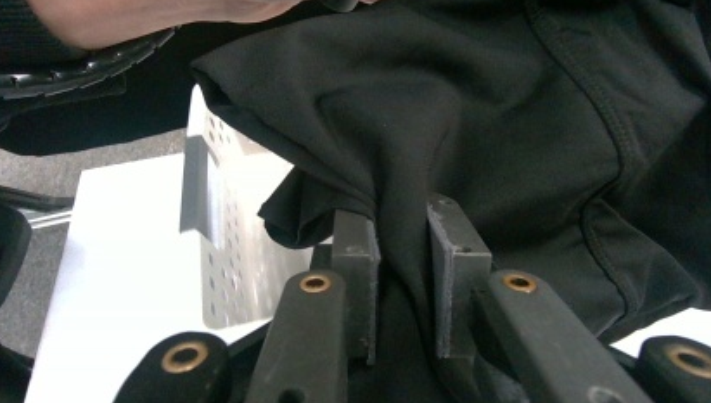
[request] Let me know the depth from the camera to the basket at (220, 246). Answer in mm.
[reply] 229
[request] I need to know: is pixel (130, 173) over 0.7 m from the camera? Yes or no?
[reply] no
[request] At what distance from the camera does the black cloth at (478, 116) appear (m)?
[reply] 0.108
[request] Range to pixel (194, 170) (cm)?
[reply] 23.0
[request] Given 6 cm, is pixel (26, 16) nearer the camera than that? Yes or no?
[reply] no
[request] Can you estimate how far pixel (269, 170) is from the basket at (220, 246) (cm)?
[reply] 11.5
